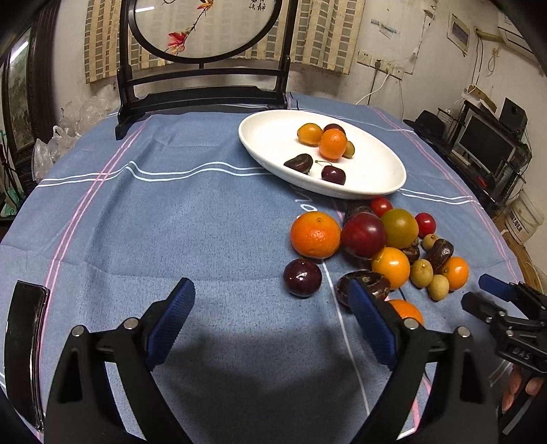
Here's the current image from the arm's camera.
the glossy dark-purple plum at (303,277) breadth	2.7cm
Distance (the blue-clothed bench at (170,222), the blue cloth at (191,212))	2.4cm
